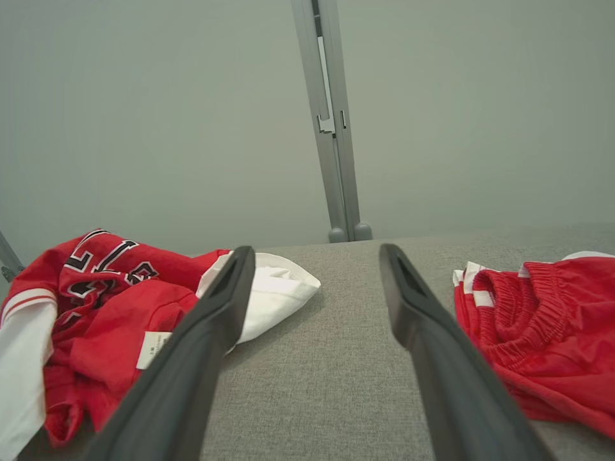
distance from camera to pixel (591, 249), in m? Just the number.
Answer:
0.326
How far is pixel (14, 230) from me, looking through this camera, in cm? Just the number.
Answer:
76.9
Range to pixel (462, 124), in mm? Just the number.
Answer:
578
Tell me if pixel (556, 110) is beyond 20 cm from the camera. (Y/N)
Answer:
Y
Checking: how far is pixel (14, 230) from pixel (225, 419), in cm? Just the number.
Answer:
89.2
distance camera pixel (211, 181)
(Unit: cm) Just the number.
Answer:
67.1
